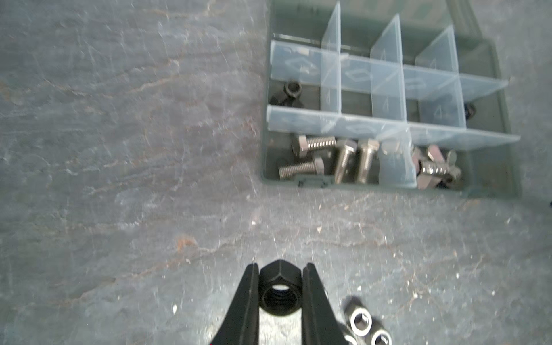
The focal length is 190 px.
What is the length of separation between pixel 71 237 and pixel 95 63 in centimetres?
18.0

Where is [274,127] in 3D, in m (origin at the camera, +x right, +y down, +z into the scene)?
(-0.006, -0.043, 0.223)

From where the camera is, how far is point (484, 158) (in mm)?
251

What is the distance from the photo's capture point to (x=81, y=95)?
214 millimetres

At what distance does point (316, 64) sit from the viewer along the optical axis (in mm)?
217

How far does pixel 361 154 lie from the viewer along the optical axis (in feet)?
0.76

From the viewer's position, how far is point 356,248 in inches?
8.99

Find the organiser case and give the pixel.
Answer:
[310,180]

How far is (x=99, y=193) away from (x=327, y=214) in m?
0.25

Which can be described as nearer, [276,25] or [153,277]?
[153,277]

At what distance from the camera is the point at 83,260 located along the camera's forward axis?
0.615ft

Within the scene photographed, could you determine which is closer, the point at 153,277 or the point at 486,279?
the point at 153,277

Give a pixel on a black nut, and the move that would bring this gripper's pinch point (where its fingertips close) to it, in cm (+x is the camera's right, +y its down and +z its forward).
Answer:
(279, 291), offset (0.1, 0.4, -0.3)

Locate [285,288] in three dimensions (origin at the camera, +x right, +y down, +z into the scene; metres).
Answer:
(0.003, 0.055, 0.093)

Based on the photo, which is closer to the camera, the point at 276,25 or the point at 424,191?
the point at 424,191

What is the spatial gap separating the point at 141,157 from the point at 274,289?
0.663 ft

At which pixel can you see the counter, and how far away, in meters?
[119, 149], 0.210 meters

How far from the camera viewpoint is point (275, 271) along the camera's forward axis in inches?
3.44

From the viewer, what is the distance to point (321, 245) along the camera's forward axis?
8.77 inches

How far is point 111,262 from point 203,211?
0.10m
